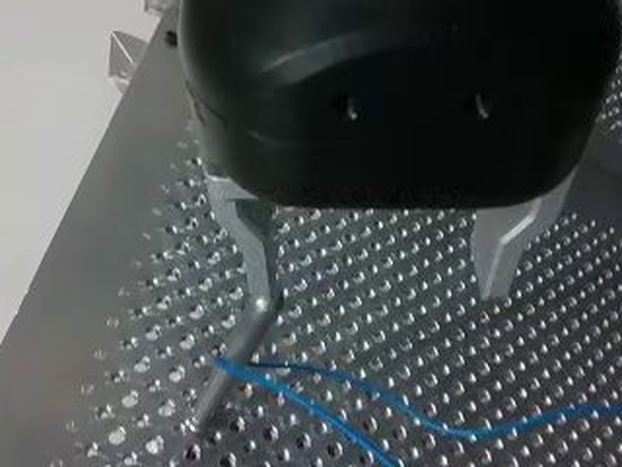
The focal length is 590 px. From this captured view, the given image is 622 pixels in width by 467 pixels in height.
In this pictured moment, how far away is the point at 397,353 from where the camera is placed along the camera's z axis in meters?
0.393

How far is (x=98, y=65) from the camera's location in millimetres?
485

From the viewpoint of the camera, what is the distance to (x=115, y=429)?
0.315 meters

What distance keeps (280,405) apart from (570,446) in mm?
207

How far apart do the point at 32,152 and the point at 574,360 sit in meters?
0.420

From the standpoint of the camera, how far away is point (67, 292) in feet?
1.134

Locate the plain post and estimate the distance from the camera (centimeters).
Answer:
(253, 327), 21.7 centimeters

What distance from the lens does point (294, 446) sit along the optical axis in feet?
1.113

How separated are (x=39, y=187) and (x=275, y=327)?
0.184 meters

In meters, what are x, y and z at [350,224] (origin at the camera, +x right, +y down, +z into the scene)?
(0.030, -0.006, 0.437)

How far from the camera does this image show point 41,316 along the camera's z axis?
33.5 cm

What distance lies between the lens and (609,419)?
16.51 inches

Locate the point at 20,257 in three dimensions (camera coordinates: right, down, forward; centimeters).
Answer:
(-17.7, 1.5, 37.0)

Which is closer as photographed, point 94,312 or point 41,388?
point 41,388

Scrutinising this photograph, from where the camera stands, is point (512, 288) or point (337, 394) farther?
point (512, 288)

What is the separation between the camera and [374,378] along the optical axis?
1.239 feet

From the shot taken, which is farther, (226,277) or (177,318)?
(226,277)

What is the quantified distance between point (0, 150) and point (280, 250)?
0.201 meters
